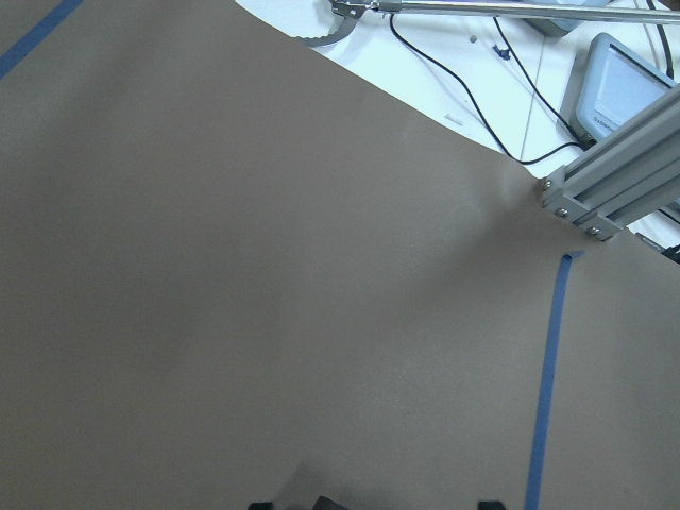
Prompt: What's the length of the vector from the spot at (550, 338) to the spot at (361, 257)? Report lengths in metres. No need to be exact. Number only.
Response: 0.15

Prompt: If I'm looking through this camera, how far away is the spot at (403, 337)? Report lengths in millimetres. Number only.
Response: 315

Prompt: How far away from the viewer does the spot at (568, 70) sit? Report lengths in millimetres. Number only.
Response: 701

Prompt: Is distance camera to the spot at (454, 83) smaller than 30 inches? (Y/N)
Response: Y.

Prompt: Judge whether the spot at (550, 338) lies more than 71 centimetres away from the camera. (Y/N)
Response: N.

